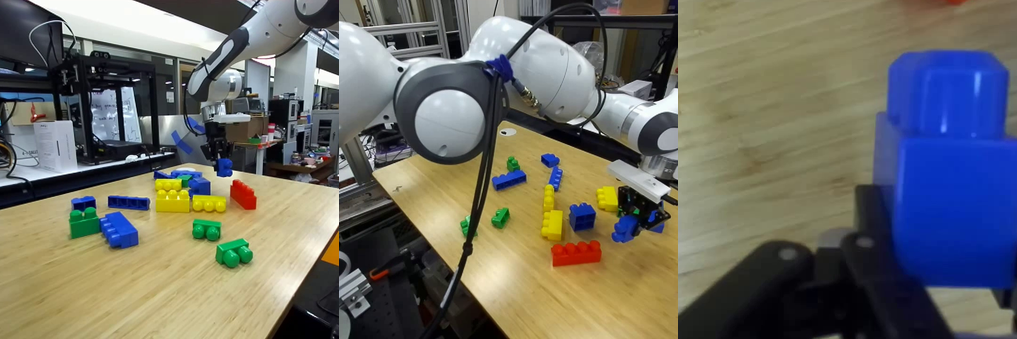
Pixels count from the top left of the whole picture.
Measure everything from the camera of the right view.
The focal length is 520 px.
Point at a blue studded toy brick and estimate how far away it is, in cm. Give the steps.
Location: (959, 200)
Endpoints: (945, 286), (956, 51)
Apparent span = sqrt((956 - 945)^2 + (286 - 51)^2) = 235 px
Real span ≈ 6.2 cm
Distance from the camera = focal length * real span / apparent span = 520 * 6.2 / 235 = 13.7 cm
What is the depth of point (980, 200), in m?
0.131
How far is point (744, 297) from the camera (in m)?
0.103
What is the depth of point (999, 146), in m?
0.129
